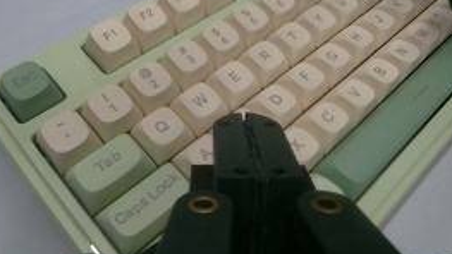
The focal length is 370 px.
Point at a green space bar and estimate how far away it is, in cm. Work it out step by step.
Position in the image: (366, 150)
Opposite edges: (392, 93), (423, 124)
Size in the image = sqrt((423 - 392)^2 + (124 - 93)^2) = 44 px
Real size ≈ 1.8 cm
Depth = focal length * real size / size in the image = 370 * 1.8 / 44 = 15.1 cm
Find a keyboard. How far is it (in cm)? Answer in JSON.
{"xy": [310, 33], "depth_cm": 17.2}
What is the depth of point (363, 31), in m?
0.175
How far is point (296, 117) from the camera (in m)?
0.150
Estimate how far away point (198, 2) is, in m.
0.171
